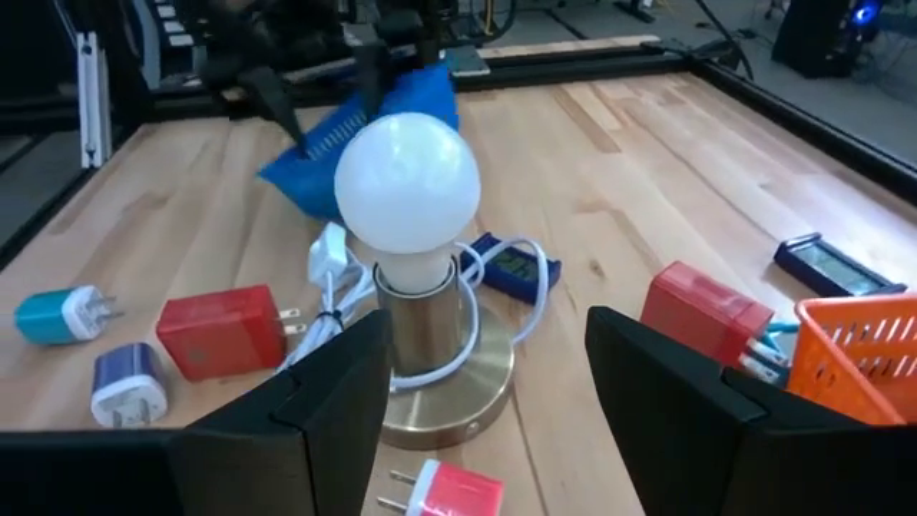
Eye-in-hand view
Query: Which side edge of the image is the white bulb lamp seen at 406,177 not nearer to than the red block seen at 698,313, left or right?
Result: right
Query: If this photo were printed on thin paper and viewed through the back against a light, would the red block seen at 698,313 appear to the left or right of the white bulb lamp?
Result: left
